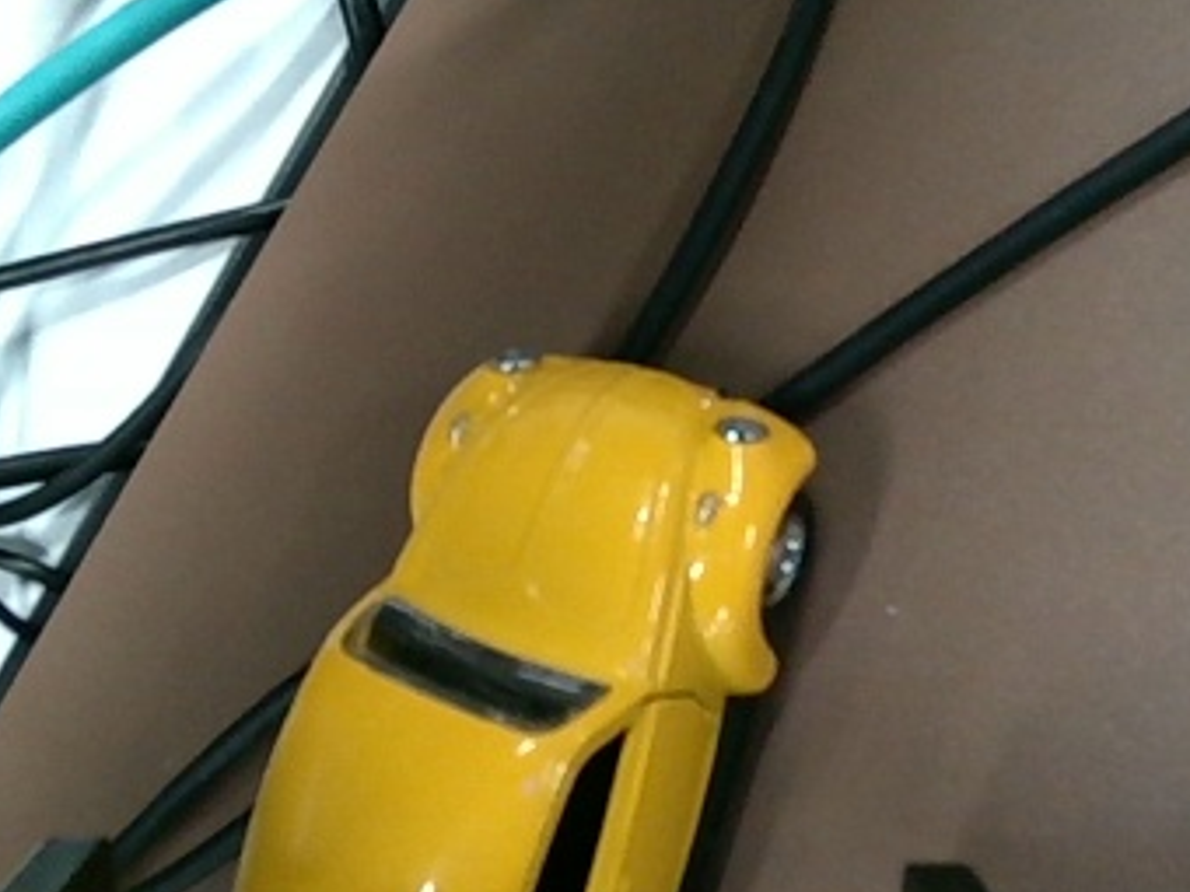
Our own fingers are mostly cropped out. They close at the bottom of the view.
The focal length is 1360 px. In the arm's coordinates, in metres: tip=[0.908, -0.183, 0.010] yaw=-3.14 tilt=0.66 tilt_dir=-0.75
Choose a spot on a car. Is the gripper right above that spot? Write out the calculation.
Car: at (502, 802)
Going straight down, the gripper lands at: (525, 879)
Gap right in the image ≈ 0.016 m
Gap up in the image ≈ 0.008 m
Image right, in the arm's axes = (cos(yaw), sin(yaw)) = (cos(-3.14), sin(-3.14)) = (-1.000, -0.002)
Image up, in the arm's axes = (-sin(yaw), cos(yaw)) = (0.002, -1.000)
Move = gap right × image right + gap up × image up = 0.016 × (-1.000, -0.002) + 0.008 × (0.002, -1.000) = (-0.016, -0.008) m
Goal = tip + move = (0.908, -0.183) + (-0.016, -0.008) = (0.892, -0.191) m
Distance to move = √((-0.016)² + (-0.008)²) = 0.018 m
Lined up (within 0.02 m)? 0.018 < 0.02, so yes
